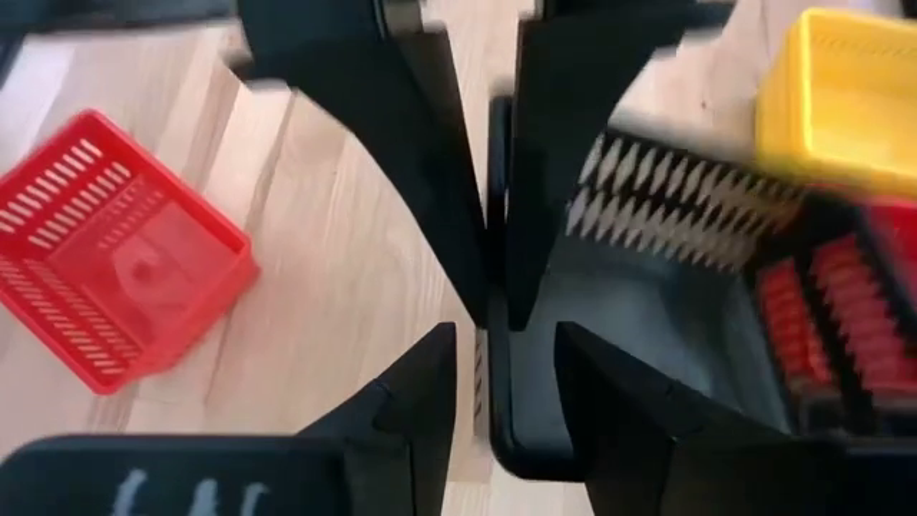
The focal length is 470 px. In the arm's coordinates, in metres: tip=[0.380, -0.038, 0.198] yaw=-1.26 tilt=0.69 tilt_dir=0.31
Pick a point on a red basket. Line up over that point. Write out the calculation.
Red basket: at (129, 265)
Going straight down, the gripper lands at: (505, 340)
Gap right in the image: about -0.240 m
Gap up in the image: about 0.081 m
Image right, in the arm's axes = (cos(yaw), sin(yaw)) = (cos(-1.26), sin(-1.26)) = (0.306, -0.952)
Image up, in the arm's axes = (-sin(yaw), cos(yaw)) = (0.952, 0.306)
Move = gap right * image right + gap up * image up = -0.240 * (0.306, -0.952) + 0.081 * (0.952, 0.306) = (0.004, 0.253) m
New position = tip + move = (0.380, -0.038) + (0.004, 0.253) = (0.384, 0.215) m
Length of the move = sqrt(0.004^2 + 0.253^2) = 0.253 m
Lined up before the move (within 0.02 m)? 0.253 >= 0.02, so no
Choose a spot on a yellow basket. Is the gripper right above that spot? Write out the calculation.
Yellow basket: at (836, 119)
Going straight down, the gripper lands at: (505, 340)
Gap right in the image: about 0.273 m
Gap up in the image: about 0.200 m
Image right, in the arm's axes = (cos(yaw), sin(yaw)) = (cos(-1.26), sin(-1.26)) = (0.306, -0.952)
Image up, in the arm's axes = (-sin(yaw), cos(yaw)) = (0.952, 0.306)
Move = gap right * image right + gap up * image up = 0.273 * (0.306, -0.952) + 0.200 * (0.952, 0.306) = (0.274, -0.199) m
New position = tip + move = (0.380, -0.038) + (0.274, -0.199) = (0.654, -0.237) m
Length of the move = sqrt(0.274^2 + (-0.199)^2) = 0.339 m
Lined up (within 0.02 m)? 0.339 >= 0.02, so no
